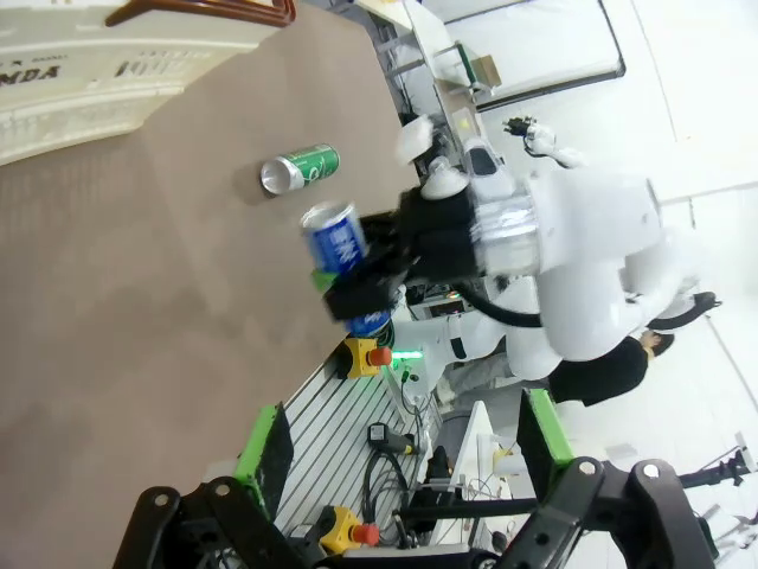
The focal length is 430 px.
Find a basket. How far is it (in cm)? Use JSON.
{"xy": [70, 65], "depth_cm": 17.2}
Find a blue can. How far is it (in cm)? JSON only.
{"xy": [336, 242], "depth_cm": 38.1}
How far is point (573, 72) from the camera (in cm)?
334.9
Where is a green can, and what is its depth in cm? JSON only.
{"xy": [299, 170], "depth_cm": 51.6}
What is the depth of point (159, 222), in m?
0.38
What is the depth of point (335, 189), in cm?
69.4
